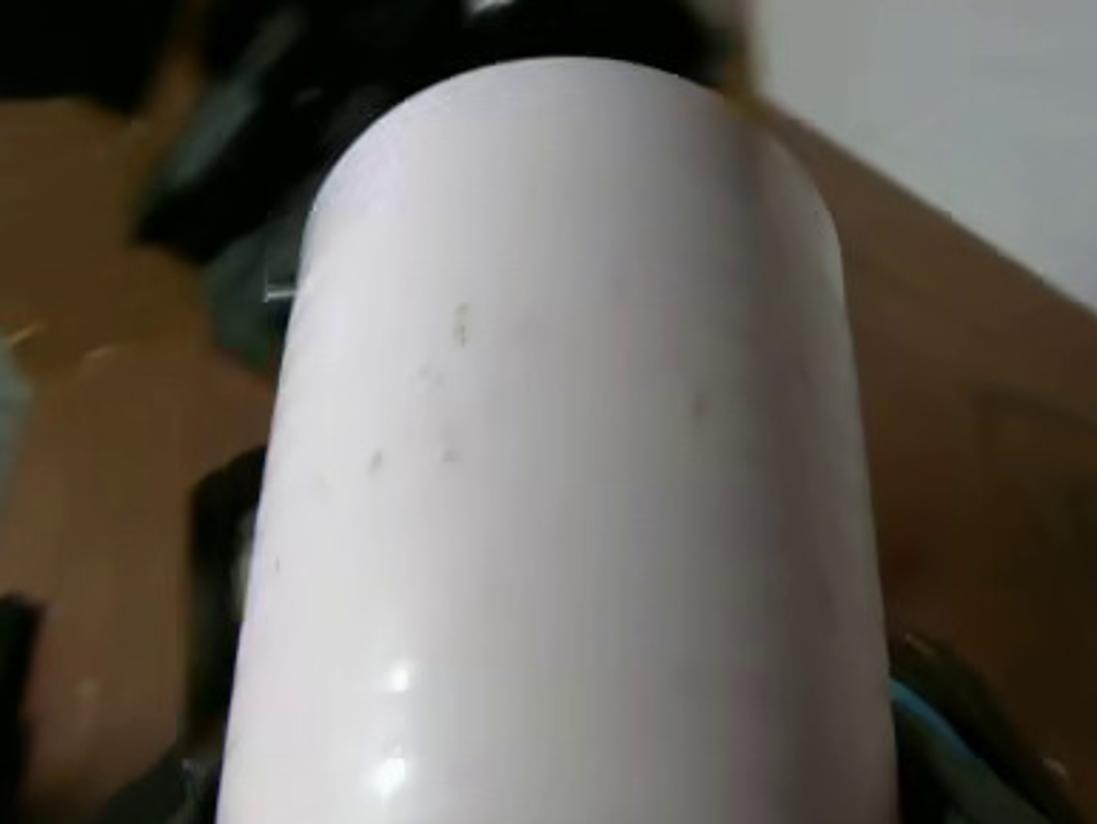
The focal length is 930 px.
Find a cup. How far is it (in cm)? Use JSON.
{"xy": [562, 511], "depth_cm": 7.4}
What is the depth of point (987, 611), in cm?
46.9
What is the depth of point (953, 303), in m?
0.666
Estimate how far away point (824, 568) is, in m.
0.082
